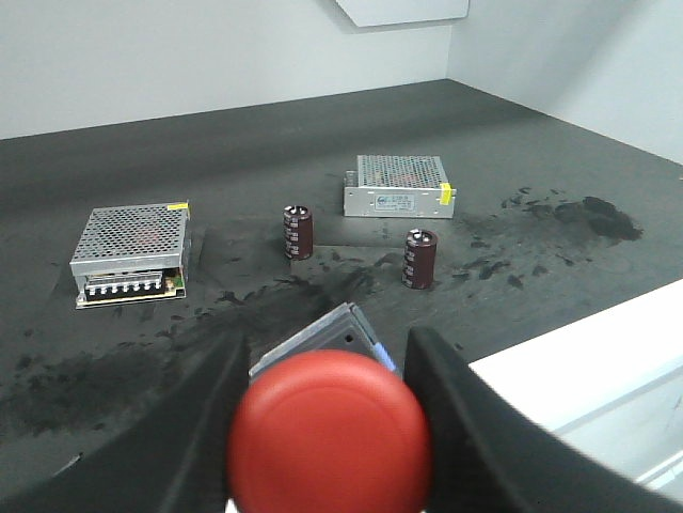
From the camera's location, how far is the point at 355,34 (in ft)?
3.411

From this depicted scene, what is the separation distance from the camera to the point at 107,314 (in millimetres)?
477

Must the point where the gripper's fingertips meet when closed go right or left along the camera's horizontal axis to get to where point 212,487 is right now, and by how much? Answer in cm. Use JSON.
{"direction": "left", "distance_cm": 1.8}

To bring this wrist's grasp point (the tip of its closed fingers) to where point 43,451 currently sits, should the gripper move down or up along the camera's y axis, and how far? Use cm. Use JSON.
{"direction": "down", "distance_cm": 11.6}

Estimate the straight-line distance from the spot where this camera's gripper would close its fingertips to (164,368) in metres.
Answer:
0.337

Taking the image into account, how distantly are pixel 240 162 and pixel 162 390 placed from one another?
17.15 inches

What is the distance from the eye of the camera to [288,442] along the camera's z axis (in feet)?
0.279

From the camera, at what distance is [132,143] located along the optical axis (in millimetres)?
839

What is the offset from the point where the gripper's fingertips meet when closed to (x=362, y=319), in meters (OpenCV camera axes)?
(0.012, 0.001, 0.070)

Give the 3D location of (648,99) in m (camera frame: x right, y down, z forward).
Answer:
(0.479, -0.200, 0.798)

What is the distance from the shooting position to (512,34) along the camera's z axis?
39.30 inches

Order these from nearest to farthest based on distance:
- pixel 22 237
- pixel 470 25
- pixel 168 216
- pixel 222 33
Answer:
pixel 168 216
pixel 22 237
pixel 222 33
pixel 470 25

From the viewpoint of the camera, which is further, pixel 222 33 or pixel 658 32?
pixel 222 33

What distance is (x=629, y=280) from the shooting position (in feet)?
1.721

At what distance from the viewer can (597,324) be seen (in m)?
0.444

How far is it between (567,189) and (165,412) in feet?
2.324

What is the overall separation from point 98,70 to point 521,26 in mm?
746

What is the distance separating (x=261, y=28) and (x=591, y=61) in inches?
22.10

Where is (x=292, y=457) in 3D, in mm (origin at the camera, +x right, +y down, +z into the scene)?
(-6, 36, 85)

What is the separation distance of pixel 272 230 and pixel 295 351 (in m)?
0.450

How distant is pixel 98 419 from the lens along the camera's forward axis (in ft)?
1.240

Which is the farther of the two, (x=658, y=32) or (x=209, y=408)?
(x=658, y=32)

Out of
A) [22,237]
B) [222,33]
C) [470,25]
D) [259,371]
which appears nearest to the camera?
[259,371]

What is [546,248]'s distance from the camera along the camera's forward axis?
57.6 centimetres

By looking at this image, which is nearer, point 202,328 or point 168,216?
point 202,328

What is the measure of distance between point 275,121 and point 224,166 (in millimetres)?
204

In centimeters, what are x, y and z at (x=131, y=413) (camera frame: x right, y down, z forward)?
(-14.2, 12.9, 38.3)
